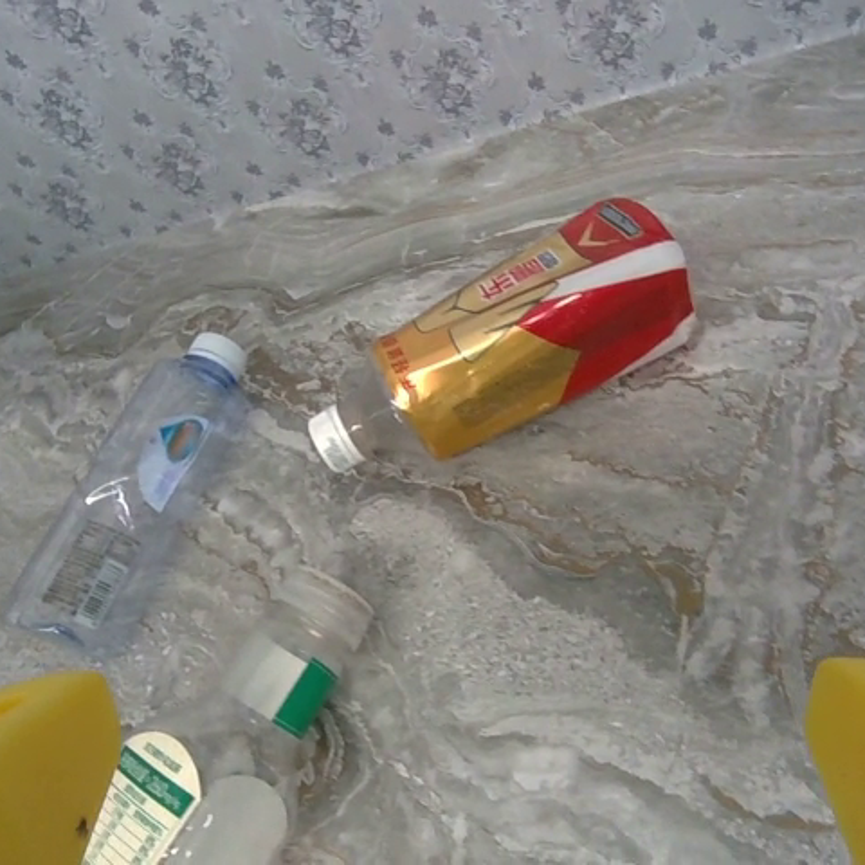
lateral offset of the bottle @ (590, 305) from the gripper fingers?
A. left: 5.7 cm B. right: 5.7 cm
B.
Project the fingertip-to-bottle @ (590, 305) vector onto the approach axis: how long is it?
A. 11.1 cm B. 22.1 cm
B.
